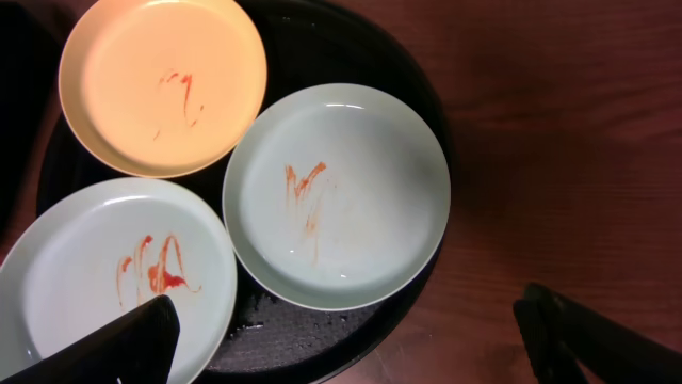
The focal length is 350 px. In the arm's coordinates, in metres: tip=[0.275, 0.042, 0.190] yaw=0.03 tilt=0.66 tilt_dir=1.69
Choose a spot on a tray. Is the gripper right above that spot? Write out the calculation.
Tray: at (290, 345)
Where the gripper would land: (355, 288)
Gap right in the picture ~ -0.052 m
Gap up in the picture ~ -0.045 m
Picture right, in the arm's axes = (cos(yaw), sin(yaw)) = (cos(0.03), sin(0.03)) = (1.000, 0.030)
Picture up, in the arm's axes = (-sin(yaw), cos(yaw)) = (-0.030, 1.000)
Move = gap right * picture right + gap up * picture up = -0.052 * (1.000, 0.030) + (-0.045) * (-0.030, 1.000) = (-0.051, -0.047) m
Goal = tip + move = (0.275, 0.042) + (-0.051, -0.047) = (0.224, -0.005) m
Length of the move = sqrt((-0.051)**2 + (-0.047)**2) = 0.069 m
Lined up (within 0.02 m)? 0.069 >= 0.02, so no
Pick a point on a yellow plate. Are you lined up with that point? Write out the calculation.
Yellow plate: at (164, 68)
Where the gripper would land: (355, 288)
Gap right in the picture ~ -0.175 m
Gap up in the picture ~ 0.195 m
Picture right, in the arm's axes = (cos(yaw), sin(yaw)) = (cos(0.03), sin(0.03)) = (1.000, 0.030)
Picture up, in the arm's axes = (-sin(yaw), cos(yaw)) = (-0.030, 1.000)
Move = gap right * picture right + gap up * picture up = -0.175 * (1.000, 0.030) + 0.195 * (-0.030, 1.000) = (-0.181, 0.190) m
Goal = tip + move = (0.275, 0.042) + (-0.181, 0.190) = (0.094, 0.232) m
Length of the move = sqrt((-0.181)**2 + 0.190**2) = 0.262 m
Lined up (within 0.02 m)? 0.262 >= 0.02, so no
